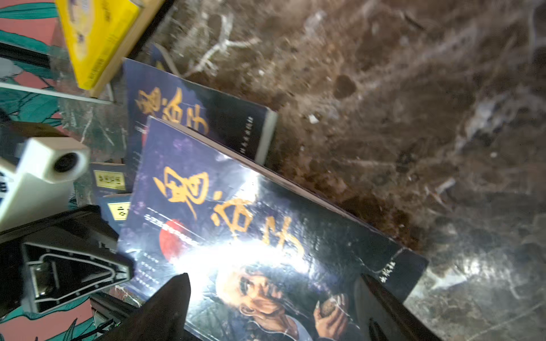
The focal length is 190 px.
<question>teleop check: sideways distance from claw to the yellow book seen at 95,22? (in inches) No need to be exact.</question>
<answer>left: 9</answer>
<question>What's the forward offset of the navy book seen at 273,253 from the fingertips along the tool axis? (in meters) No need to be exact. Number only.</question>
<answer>0.04</answer>
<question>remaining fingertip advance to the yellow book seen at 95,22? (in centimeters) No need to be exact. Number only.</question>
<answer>25</answer>
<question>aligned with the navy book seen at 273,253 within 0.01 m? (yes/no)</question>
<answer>No.</answer>
